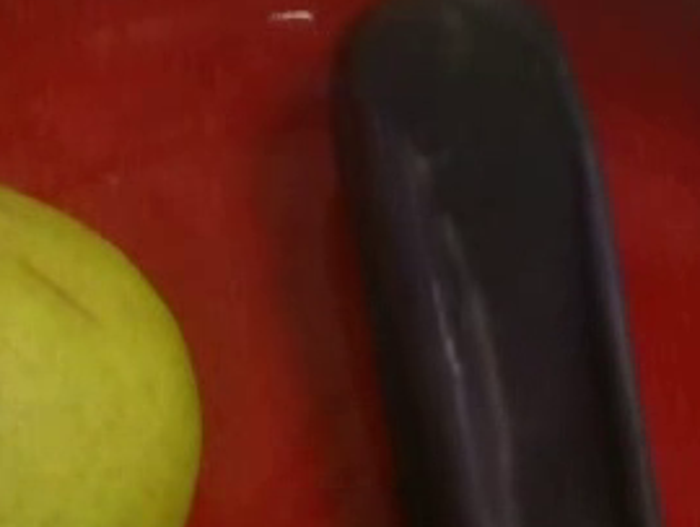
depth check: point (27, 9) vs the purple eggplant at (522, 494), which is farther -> Point (27, 9).
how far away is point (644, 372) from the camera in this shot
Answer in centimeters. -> 25.7 cm.
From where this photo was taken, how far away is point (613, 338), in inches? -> 8.9 in.
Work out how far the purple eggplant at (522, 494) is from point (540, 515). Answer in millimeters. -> 4 mm.
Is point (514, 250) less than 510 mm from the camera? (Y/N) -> Y.
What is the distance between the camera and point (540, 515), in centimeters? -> 21.1 cm.
